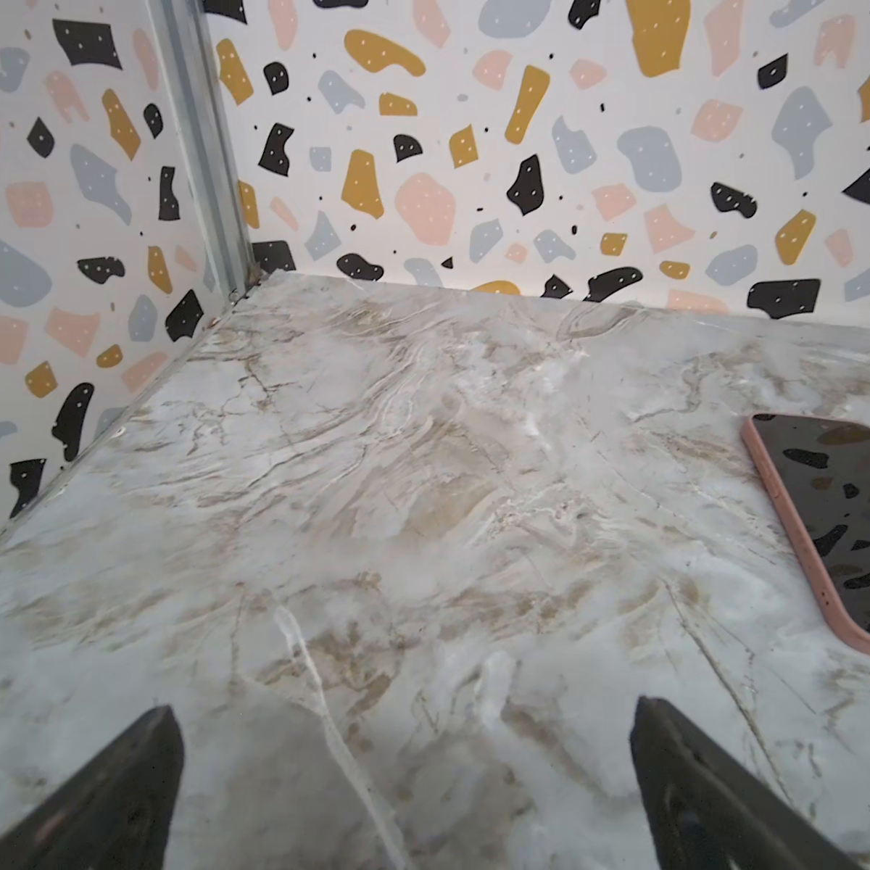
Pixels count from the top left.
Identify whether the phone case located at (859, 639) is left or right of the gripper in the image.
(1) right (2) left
(1) right

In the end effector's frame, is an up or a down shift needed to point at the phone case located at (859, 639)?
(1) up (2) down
(2) down

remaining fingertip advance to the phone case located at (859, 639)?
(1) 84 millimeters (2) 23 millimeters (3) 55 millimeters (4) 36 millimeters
(1) 84 millimeters

